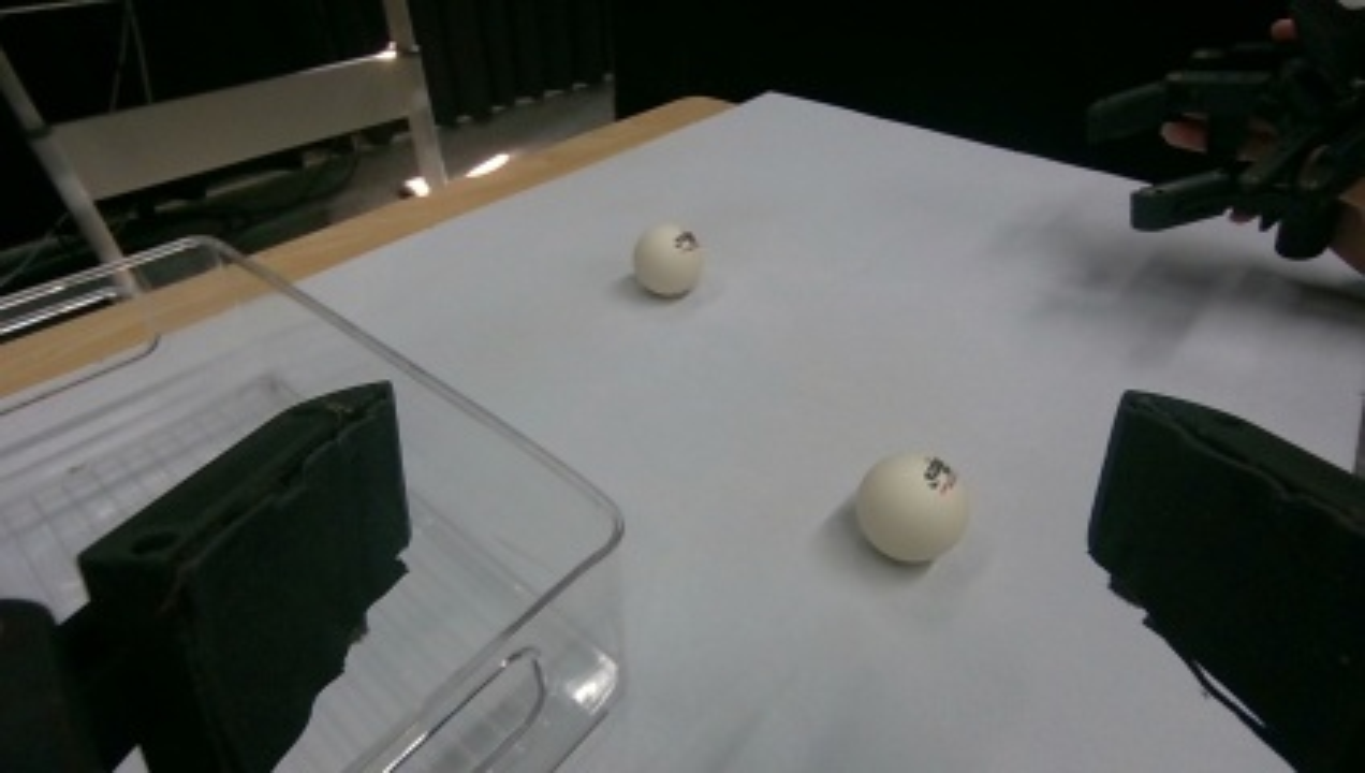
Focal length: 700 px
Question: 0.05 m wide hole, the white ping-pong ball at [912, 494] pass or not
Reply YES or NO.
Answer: YES

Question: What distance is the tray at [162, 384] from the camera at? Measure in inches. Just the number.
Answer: 13.6

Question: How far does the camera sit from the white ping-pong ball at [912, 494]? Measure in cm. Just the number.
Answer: 24.4

